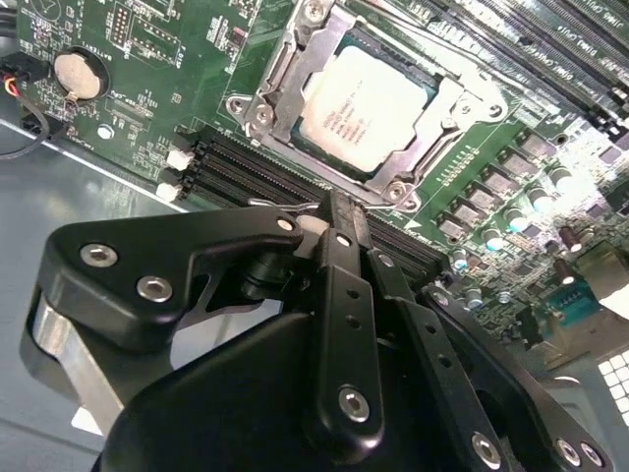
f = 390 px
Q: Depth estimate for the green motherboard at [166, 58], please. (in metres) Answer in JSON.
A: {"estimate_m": 0.166}
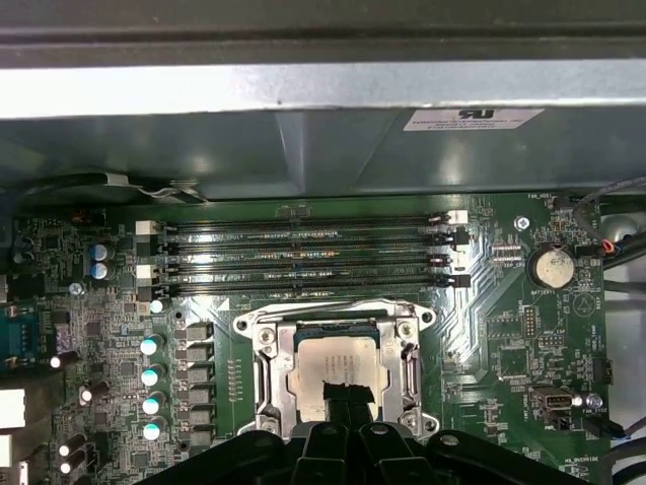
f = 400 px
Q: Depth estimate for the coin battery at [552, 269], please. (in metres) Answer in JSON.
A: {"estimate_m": 0.207}
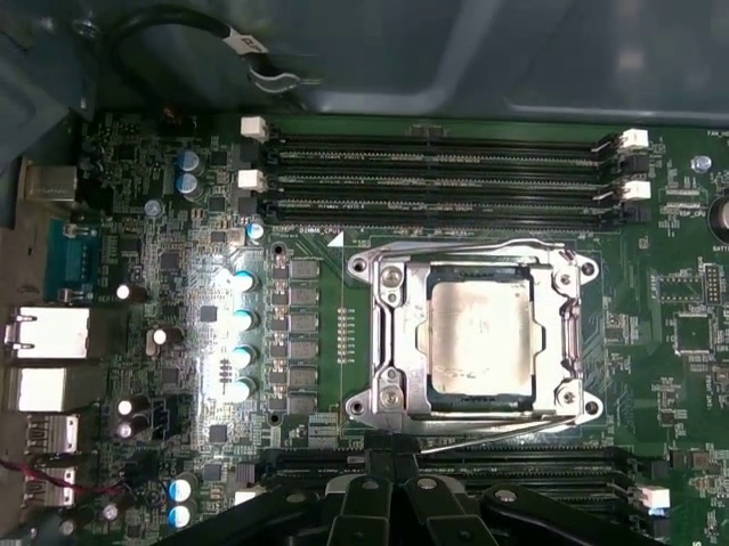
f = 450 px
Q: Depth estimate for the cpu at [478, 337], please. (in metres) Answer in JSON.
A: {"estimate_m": 0.176}
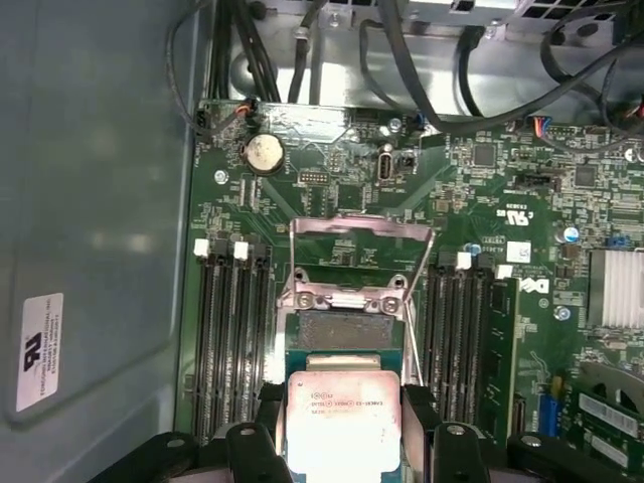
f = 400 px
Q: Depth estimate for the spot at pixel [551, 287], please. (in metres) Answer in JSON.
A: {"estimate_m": 0.223}
